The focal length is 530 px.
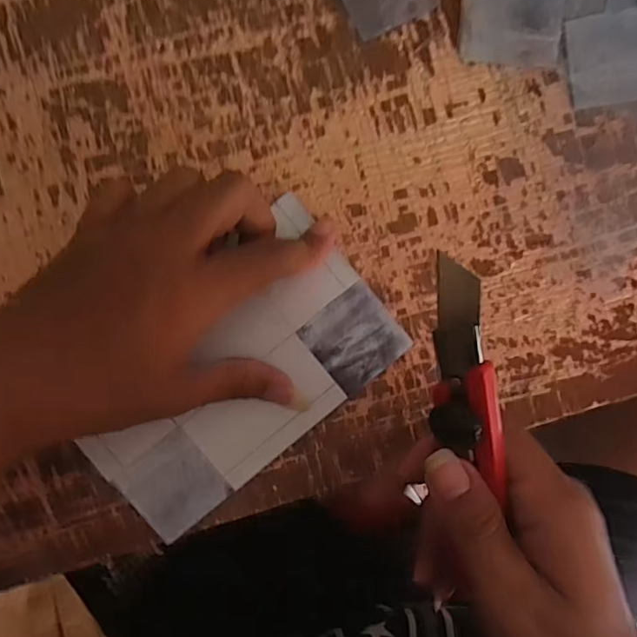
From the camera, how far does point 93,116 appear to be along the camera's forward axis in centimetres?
30.3

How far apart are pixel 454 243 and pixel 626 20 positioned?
0.500 ft

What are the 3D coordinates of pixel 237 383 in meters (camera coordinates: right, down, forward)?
(-0.040, 0.033, 0.261)

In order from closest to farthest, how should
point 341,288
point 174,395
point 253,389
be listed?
point 174,395 < point 253,389 < point 341,288

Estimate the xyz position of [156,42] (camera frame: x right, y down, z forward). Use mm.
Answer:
(-87, -146, 311)

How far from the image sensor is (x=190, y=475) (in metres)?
0.276

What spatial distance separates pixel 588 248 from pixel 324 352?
15.8 cm

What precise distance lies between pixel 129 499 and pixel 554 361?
0.244 meters

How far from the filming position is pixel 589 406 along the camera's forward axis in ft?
0.957

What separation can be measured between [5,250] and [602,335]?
328 mm

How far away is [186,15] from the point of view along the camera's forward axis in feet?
1.028

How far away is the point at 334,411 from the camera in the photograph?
28.6 centimetres

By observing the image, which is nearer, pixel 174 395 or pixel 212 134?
pixel 174 395

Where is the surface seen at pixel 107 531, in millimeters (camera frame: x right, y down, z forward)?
(-115, 116, 276)

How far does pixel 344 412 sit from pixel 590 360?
14.0 cm

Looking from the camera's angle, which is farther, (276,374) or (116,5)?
(116,5)

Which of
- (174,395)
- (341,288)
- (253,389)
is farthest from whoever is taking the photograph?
(341,288)

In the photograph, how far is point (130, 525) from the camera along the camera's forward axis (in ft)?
0.902

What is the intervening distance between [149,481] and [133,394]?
0.077 meters

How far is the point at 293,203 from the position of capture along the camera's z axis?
0.976 ft

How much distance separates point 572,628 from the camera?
19.2 centimetres

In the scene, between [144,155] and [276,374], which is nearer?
[276,374]

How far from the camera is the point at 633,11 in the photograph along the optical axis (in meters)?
0.314
